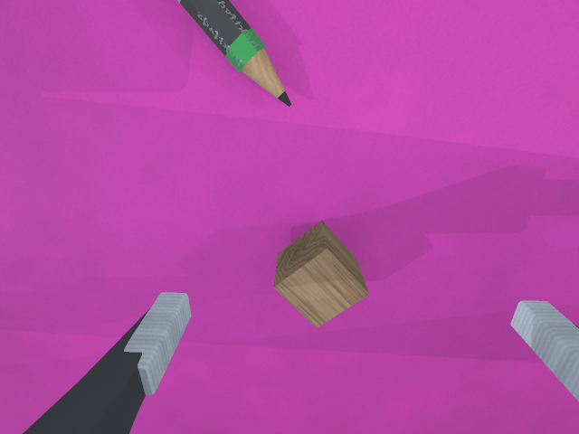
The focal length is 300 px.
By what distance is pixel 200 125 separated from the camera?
10.0cm

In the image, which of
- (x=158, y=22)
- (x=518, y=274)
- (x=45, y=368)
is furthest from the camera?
(x=45, y=368)

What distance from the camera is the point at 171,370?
0.470ft

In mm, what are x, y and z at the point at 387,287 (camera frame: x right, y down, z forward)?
(40, 28, 122)

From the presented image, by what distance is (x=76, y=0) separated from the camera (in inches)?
3.43

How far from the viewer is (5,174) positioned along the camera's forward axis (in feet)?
0.35

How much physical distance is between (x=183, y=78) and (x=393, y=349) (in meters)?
0.14

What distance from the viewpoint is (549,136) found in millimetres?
98

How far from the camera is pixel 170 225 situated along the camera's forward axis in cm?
11.4

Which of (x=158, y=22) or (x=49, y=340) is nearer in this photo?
(x=158, y=22)

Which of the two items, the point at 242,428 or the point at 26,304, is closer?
the point at 26,304

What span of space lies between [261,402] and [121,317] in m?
0.08

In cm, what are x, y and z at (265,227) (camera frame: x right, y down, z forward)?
(-0.9, 0.4, 11.3)

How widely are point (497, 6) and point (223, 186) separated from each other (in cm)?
9.8

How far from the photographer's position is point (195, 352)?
0.14m

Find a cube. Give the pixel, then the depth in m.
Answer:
(319, 276), 0.095 m

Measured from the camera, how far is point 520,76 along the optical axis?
92 millimetres

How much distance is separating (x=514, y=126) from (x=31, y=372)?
229 millimetres
